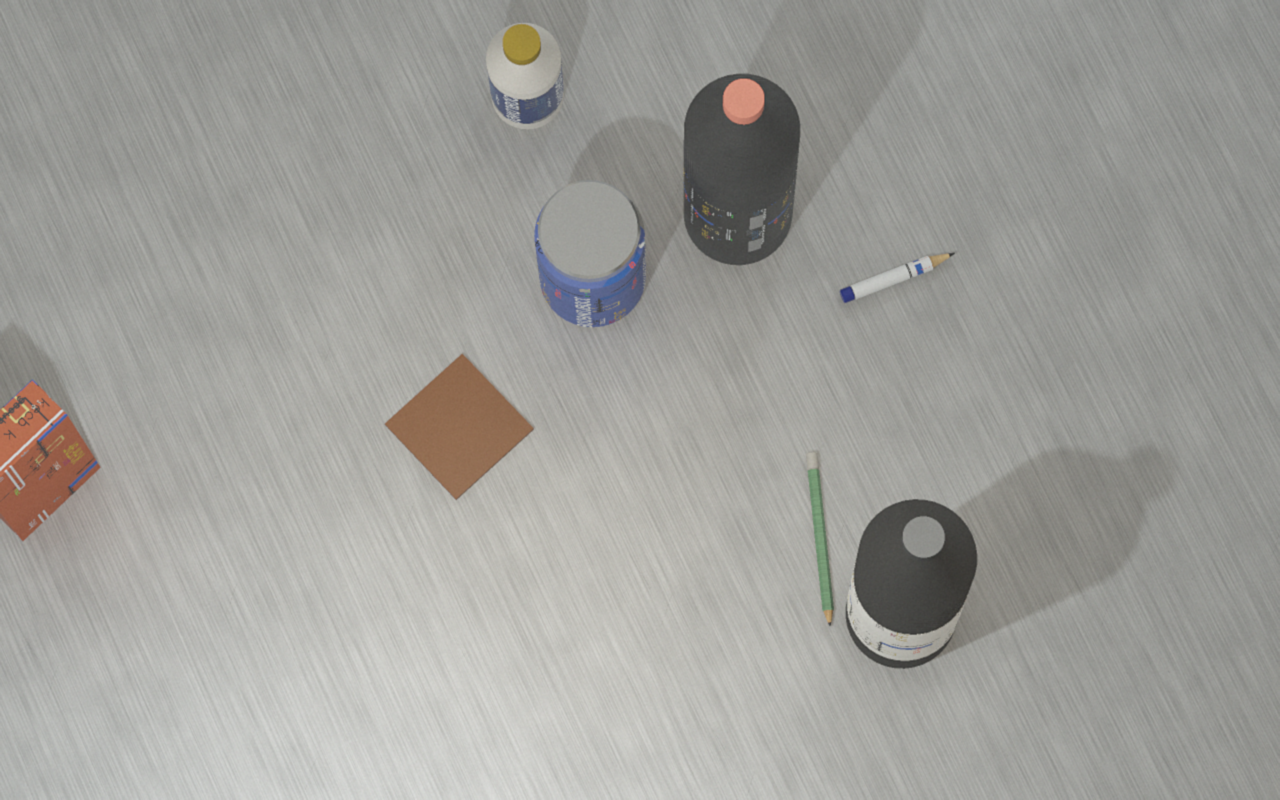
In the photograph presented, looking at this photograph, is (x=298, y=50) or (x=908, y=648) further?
(x=298, y=50)

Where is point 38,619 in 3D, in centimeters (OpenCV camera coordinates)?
(-47.4, 17.3, 331.3)

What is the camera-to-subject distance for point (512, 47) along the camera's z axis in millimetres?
3273

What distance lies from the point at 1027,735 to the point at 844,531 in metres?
0.216

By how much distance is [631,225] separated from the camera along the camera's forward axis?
3229mm

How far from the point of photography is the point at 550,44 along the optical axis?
330.6 cm

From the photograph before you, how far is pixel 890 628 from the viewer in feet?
10.303

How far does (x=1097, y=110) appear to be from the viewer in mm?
3400

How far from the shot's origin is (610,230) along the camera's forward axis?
3.228 meters

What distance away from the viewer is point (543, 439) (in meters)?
3.343

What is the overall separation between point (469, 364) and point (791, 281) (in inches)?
10.50

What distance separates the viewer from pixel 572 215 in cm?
323.1

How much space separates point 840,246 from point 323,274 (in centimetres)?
41.6

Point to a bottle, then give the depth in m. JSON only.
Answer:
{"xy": [910, 583], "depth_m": 3.044}

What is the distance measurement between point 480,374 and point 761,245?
24.7cm

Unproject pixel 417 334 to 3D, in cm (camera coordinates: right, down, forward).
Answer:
(-17.8, -5.2, 336.3)
